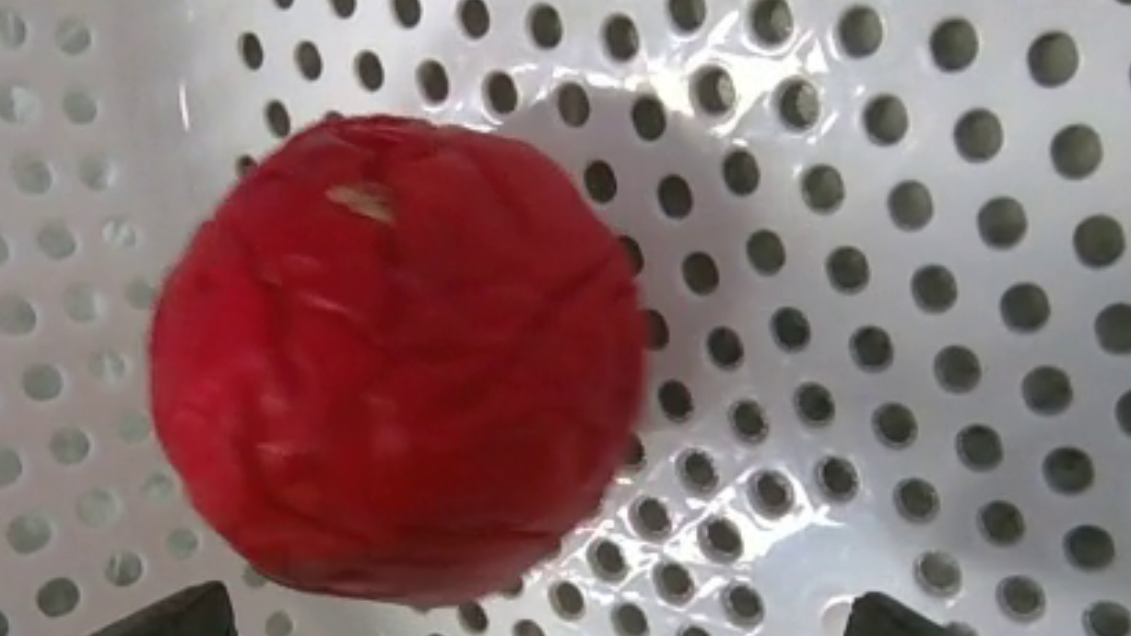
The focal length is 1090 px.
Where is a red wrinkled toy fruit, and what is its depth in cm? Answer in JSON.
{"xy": [396, 341], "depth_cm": 12.1}
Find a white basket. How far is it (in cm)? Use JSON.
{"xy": [1010, 156], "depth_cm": 14.0}
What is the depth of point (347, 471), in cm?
12.1
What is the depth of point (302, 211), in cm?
12.4
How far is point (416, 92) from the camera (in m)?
0.17
